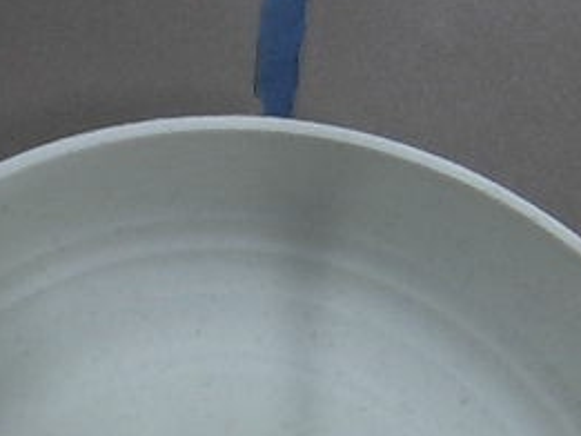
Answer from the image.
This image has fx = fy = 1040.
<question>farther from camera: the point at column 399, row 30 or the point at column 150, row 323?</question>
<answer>the point at column 399, row 30</answer>
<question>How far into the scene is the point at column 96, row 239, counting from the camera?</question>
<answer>19.5 centimeters</answer>
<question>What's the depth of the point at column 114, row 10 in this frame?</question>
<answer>22.3 centimeters</answer>
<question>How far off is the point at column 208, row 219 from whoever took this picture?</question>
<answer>19.9 centimeters</answer>
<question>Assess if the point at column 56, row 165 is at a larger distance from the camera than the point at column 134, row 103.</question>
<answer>no</answer>
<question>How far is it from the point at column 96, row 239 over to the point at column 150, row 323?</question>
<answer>2.0 centimeters</answer>
